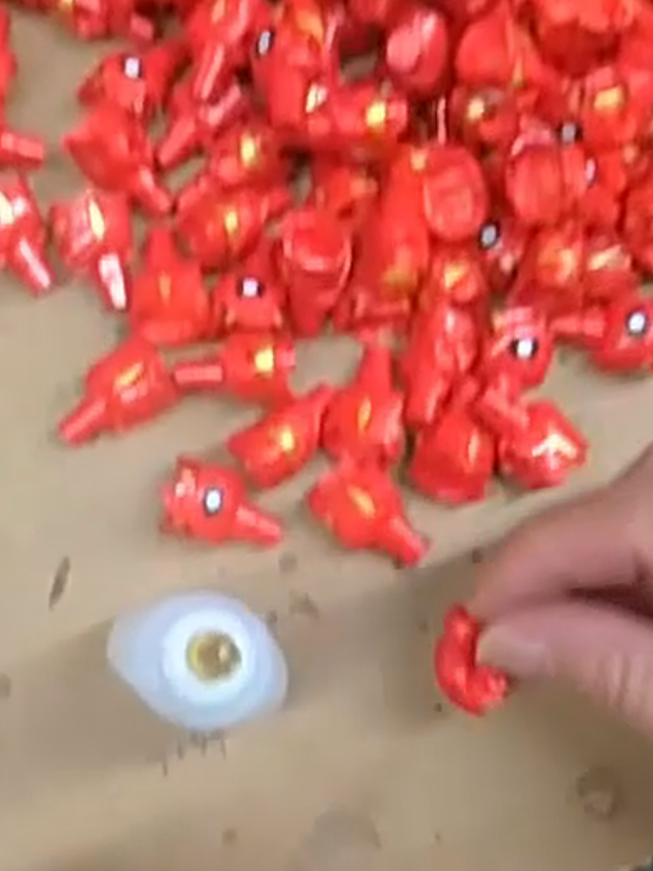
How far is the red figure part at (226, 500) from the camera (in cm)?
26.9
